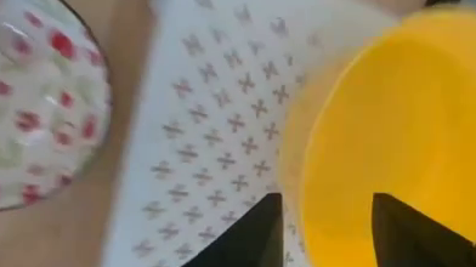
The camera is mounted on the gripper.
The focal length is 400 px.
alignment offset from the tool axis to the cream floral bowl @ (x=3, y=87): left by 16.1 cm, up by 1.4 cm
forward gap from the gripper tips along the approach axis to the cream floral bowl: 11.2 cm
